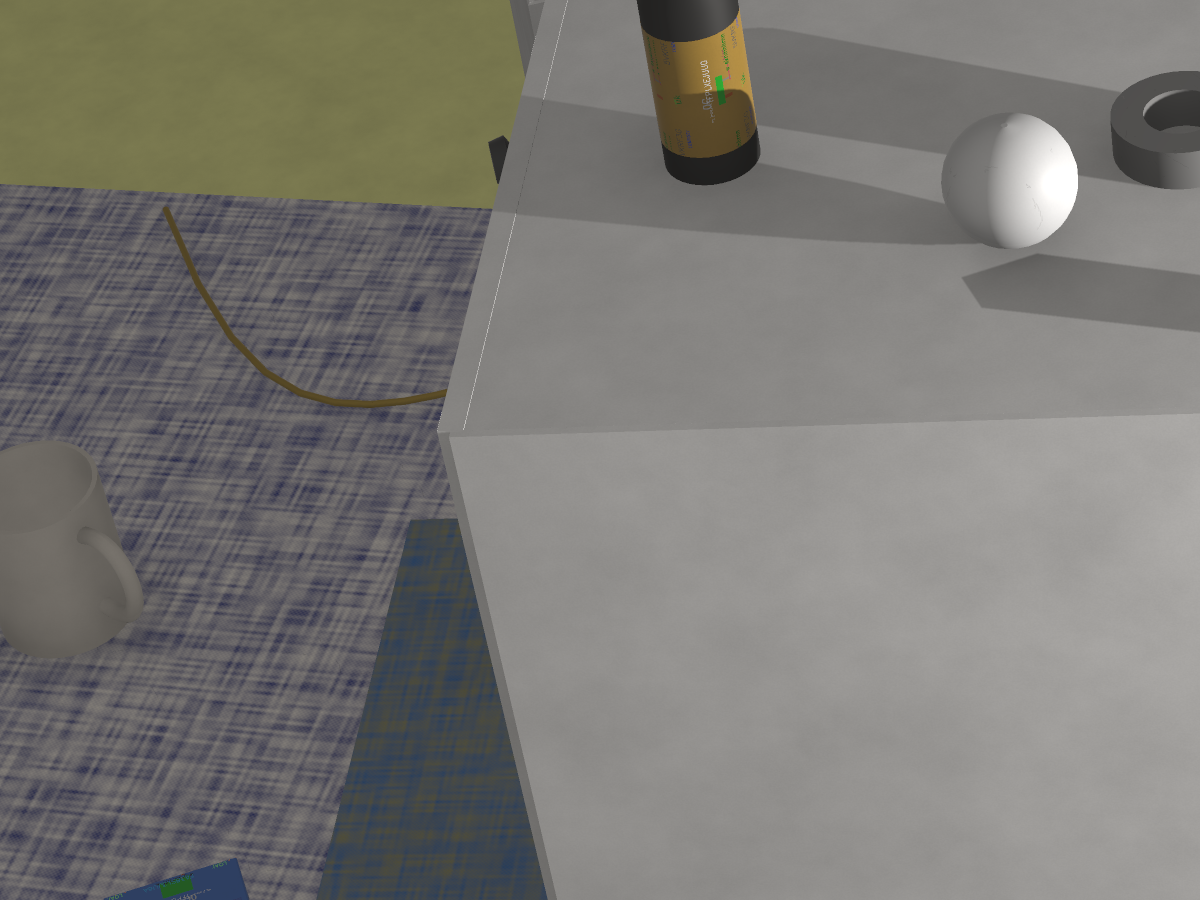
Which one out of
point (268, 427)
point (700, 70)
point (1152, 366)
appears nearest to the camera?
point (1152, 366)

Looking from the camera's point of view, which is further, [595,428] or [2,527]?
[2,527]

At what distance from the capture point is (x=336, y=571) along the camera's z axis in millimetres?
2129

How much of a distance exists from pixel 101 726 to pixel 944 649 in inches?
26.81

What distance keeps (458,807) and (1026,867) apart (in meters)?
0.438

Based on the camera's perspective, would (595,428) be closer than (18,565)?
Yes

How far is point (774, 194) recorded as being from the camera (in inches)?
62.31

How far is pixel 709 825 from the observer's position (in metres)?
1.622

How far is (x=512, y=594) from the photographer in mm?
1544

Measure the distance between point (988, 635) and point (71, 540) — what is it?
0.709 m

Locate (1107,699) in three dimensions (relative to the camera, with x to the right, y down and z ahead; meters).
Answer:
(0.214, 0.105, 1.539)

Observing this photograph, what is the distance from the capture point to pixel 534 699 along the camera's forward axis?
1.584 m

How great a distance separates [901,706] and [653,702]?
4.22 inches

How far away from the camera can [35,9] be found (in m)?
3.963

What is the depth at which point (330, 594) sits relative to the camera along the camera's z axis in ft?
6.936

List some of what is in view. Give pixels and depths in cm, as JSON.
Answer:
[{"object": "ball", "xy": [1009, 180], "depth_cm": 148.9}]

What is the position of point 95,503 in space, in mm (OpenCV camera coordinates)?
(-287, 30, 2070)

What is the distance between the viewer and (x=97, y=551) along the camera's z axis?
81.89 inches
